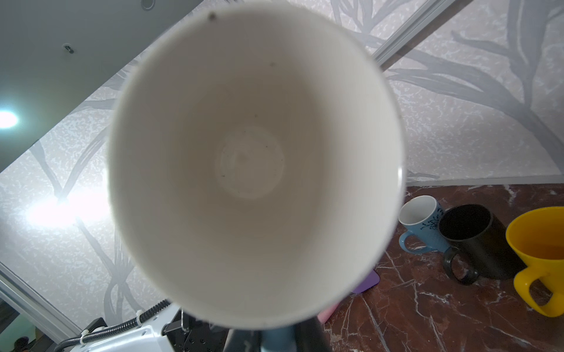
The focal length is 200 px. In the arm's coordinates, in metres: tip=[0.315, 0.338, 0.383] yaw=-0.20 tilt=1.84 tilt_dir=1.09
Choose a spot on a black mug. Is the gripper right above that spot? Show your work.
Black mug: pixel (473, 238)
Spot straight below the gripper: below the image
Offset right in the image ≈ 0.191 m
Offset up in the image ≈ 0.217 m
Image right, in the arm's axes = (cos(yaw), sin(yaw)) = (cos(-0.20), sin(-0.20)) = (0.980, -0.199)
Image up, in the arm's axes = (-sin(yaw), cos(yaw)) = (0.199, 0.980)
Move = offset right × image right + offset up × image up = 0.191 × (0.980, -0.199) + 0.217 × (0.199, 0.980) = (0.230, 0.175) m
Target = tip + move = (0.315, 0.338) + (0.230, 0.175) = (0.545, 0.513) m
Length of the move = √(0.230² + 0.175²) = 0.289 m
Lined up (within 0.02 m)? 0.289 ≥ 0.02, so no
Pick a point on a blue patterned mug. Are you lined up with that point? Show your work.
Blue patterned mug: pixel (422, 226)
Spot straight below the gripper: below the image
Offset right in the image ≈ 0.174 m
Offset up in the image ≈ 0.310 m
Image right, in the arm's axes = (cos(yaw), sin(yaw)) = (cos(-0.20), sin(-0.20)) = (0.980, -0.199)
Image up, in the arm's axes = (-sin(yaw), cos(yaw)) = (0.199, 0.980)
Move = offset right × image right + offset up × image up = 0.174 × (0.980, -0.199) + 0.310 × (0.199, 0.980) = (0.232, 0.269) m
Target = tip + move = (0.315, 0.338) + (0.232, 0.269) = (0.547, 0.607) m
Length of the move = √(0.232² + 0.269²) = 0.355 m
Lined up (within 0.02 m)? 0.355 ≥ 0.02, so no
